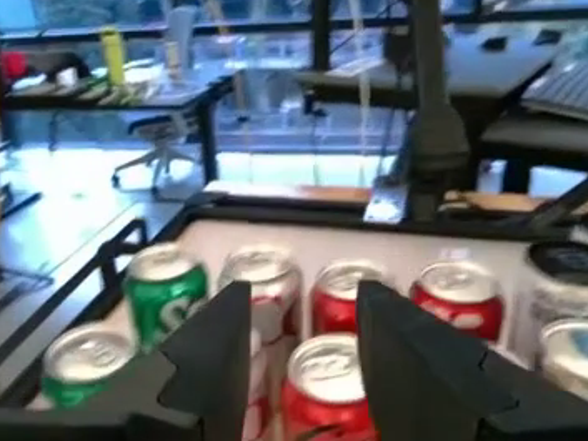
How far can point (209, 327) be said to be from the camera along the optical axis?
83 millimetres

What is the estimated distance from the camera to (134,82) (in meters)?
2.449

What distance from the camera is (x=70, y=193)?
10.597 ft

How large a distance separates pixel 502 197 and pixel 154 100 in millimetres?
1683

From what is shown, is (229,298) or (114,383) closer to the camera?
(114,383)

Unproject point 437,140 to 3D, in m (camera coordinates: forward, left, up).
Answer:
(0.725, -0.187, 0.105)

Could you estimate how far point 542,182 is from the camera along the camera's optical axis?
1.038 m

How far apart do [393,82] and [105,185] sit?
2.580 metres

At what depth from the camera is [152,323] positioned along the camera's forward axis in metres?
0.394

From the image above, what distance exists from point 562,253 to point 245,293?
0.301 m

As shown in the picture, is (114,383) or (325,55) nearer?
(114,383)

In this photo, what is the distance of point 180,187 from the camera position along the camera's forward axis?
3178 mm

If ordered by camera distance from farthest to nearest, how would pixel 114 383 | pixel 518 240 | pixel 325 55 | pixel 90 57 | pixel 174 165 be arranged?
pixel 174 165 > pixel 90 57 > pixel 325 55 > pixel 518 240 > pixel 114 383

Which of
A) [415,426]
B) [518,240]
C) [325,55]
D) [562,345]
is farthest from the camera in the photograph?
[325,55]

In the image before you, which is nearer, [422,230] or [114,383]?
[114,383]

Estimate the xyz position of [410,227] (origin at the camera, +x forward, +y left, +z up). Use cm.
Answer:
(79.6, -16.6, -1.0)

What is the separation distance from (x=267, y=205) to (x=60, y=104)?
164.8 cm

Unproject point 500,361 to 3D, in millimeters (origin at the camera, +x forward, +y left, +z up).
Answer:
(73, -27, -19)

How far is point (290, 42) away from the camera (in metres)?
3.278

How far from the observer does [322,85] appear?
1237 millimetres

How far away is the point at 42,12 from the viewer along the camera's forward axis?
130.36 inches

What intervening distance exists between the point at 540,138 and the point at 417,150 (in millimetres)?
402

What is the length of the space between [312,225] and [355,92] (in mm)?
492
